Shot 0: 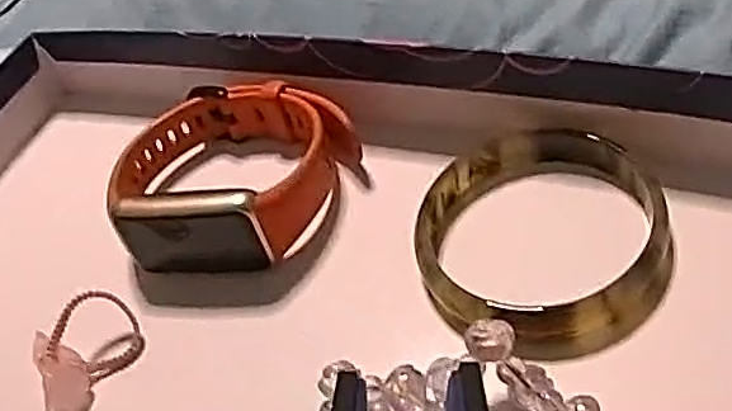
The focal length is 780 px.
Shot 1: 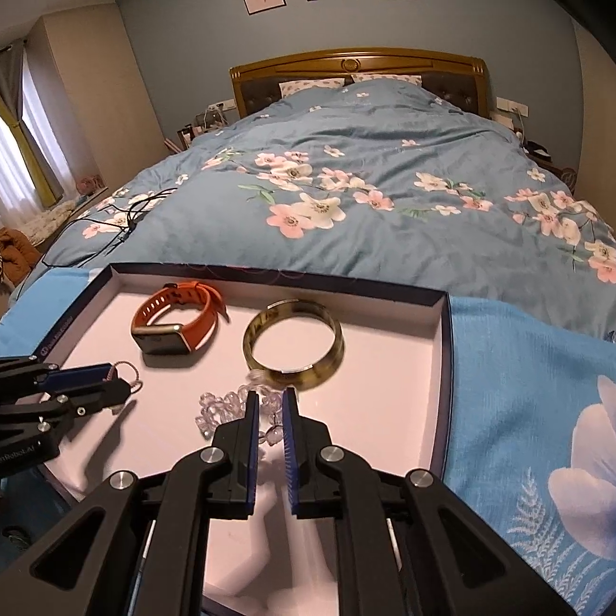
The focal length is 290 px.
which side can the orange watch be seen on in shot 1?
Left

